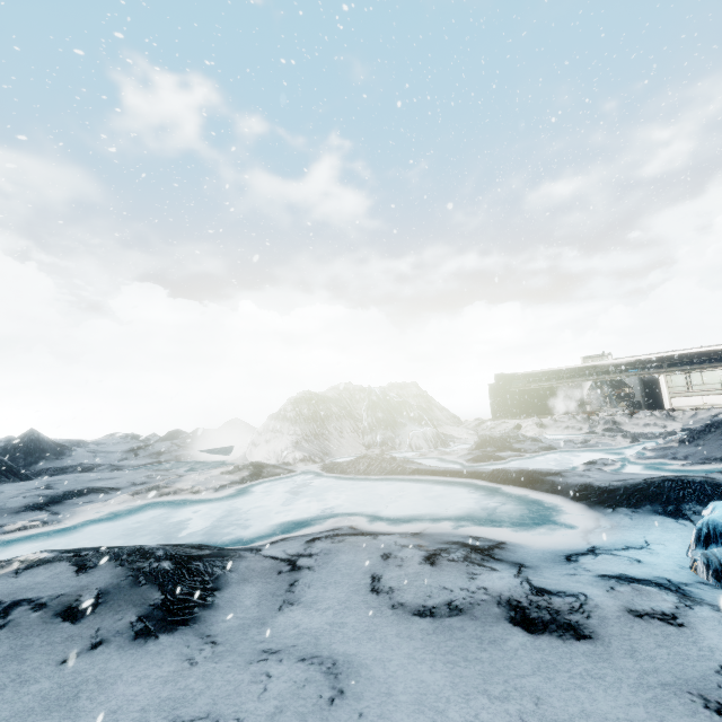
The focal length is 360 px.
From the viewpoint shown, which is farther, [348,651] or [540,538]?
[540,538]

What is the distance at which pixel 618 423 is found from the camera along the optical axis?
26203mm

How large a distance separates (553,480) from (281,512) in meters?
9.46

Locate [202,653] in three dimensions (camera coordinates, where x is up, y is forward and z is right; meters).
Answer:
(-3.71, 4.57, -2.01)

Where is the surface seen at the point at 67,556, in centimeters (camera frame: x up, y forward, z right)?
(-369, 681, -555)

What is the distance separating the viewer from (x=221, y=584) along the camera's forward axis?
6.60 m

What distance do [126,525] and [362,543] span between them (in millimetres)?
10292

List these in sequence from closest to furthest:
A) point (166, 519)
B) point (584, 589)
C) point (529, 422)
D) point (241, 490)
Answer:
point (584, 589), point (166, 519), point (241, 490), point (529, 422)

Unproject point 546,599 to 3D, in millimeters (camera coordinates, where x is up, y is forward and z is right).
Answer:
(-3199, 4840, 2488)

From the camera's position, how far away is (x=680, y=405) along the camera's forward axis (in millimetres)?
27375

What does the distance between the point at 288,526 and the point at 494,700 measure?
27.4ft

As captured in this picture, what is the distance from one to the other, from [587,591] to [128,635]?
623 centimetres

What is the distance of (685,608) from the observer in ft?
14.4

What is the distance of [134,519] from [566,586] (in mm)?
14557

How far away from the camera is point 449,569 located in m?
5.95

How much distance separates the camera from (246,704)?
3.64 m

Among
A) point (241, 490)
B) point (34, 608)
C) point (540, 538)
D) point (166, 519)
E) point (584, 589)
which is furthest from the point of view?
point (241, 490)

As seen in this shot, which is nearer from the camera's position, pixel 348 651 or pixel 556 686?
pixel 556 686

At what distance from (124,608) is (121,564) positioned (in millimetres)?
1315

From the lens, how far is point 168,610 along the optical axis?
5516 millimetres

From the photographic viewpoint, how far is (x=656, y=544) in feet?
22.5

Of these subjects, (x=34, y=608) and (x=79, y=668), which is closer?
(x=79, y=668)

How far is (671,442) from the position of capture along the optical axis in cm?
1647
